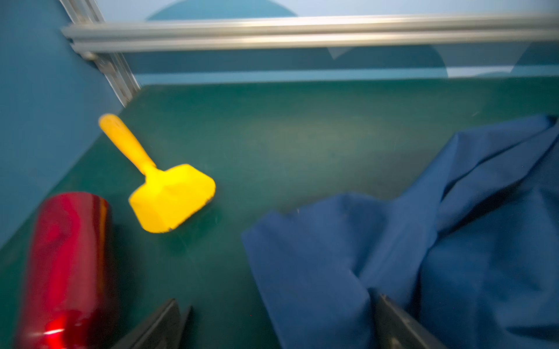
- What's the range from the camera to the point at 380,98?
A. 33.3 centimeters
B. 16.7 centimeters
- A
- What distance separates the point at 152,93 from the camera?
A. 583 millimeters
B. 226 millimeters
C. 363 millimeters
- C
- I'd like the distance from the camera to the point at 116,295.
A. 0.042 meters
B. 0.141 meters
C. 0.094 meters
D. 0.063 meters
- B
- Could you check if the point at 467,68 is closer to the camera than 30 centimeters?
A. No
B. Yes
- A
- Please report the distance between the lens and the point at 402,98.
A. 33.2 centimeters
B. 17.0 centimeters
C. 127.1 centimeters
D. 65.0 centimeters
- A
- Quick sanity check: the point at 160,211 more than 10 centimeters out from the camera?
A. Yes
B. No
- A
